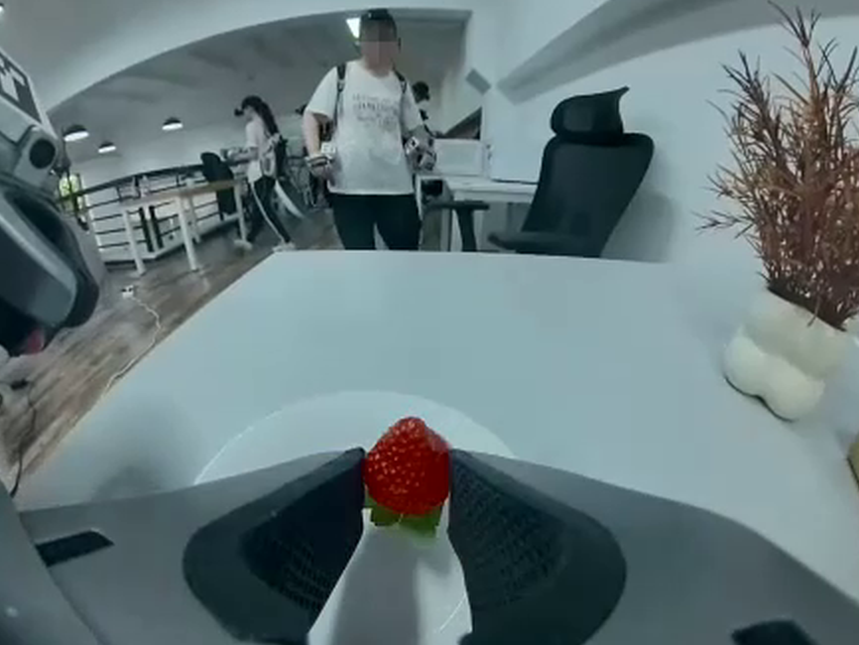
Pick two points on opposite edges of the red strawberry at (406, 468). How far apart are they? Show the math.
Physical size ≈ 3.0 cm
Edge pixels: (406, 419), (406, 515)
Size in the image = 515 - 419 = 96 px
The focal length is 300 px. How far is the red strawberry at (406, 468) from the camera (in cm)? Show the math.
Depth = focal length · physical size / size in the image = 300 · 3.0 / 96 = 9.4 cm
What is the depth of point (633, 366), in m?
0.20
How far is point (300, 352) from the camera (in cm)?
22.0
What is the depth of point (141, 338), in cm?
145.7
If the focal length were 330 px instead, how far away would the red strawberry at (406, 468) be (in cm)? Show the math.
Depth = focal length · physical size / size in the image = 330 · 3.0 / 96 = 10.3 cm
